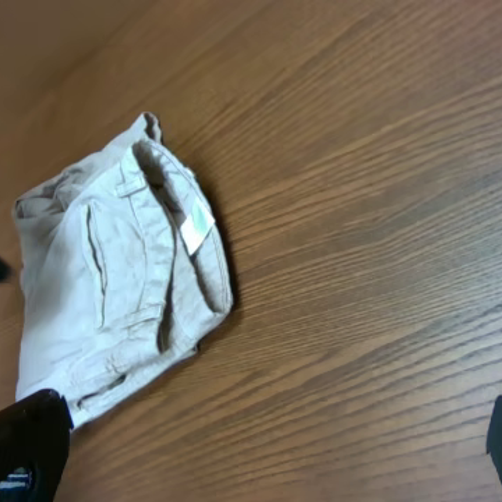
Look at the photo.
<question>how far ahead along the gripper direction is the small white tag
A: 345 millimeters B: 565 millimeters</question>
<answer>A</answer>
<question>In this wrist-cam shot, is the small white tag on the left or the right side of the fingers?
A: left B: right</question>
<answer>A</answer>
